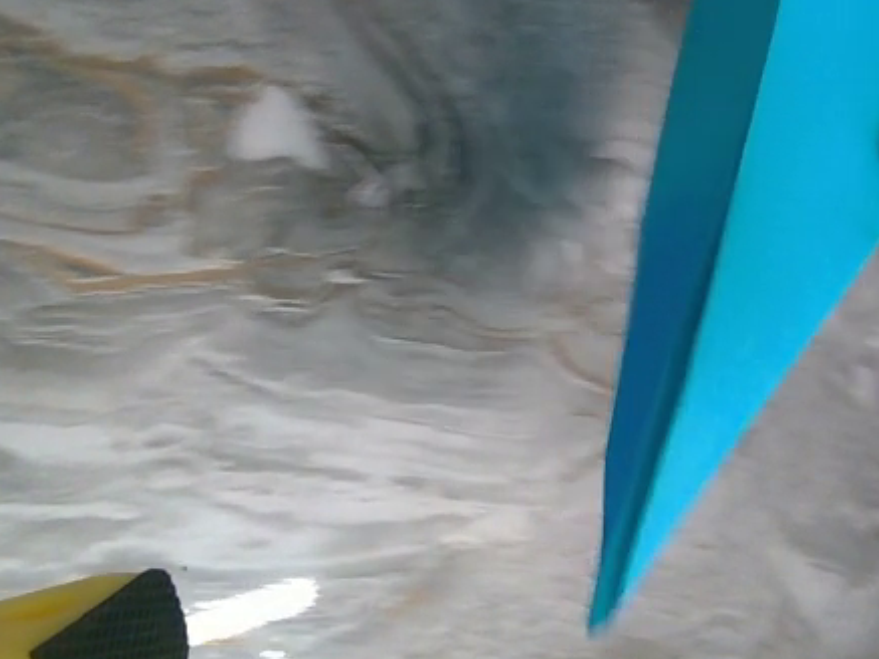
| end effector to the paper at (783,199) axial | 8.2cm. |
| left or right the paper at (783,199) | Right. |
